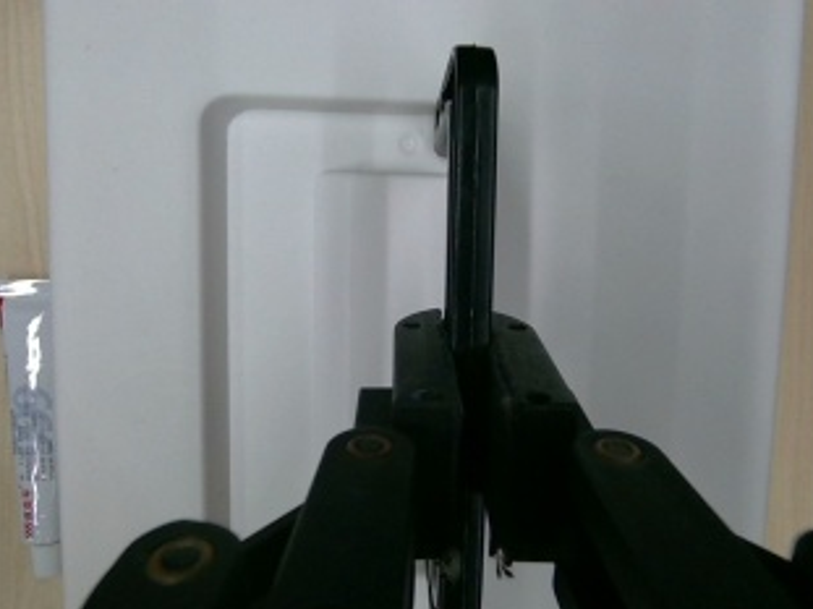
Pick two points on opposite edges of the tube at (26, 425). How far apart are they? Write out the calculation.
Physical span ≈ 13.3 cm
Opposite edges: (21, 280), (32, 562)
Span in the image = √((32 − 21)² + (562 − 280)²) = 282 px
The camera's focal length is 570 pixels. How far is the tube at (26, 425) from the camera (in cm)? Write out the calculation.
Distance from the camera = focal length × physical span ÷ span in the image = 570 × 13.3 ÷ 282 = 26.9 cm
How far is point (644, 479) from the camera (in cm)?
6.6
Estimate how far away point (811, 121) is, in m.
0.293
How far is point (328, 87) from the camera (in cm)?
14.6
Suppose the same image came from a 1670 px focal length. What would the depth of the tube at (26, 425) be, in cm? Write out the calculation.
Distance from the camera = focal length × physical span ÷ span in the image = 1670 × 13.3 ÷ 282 = 78.8 cm
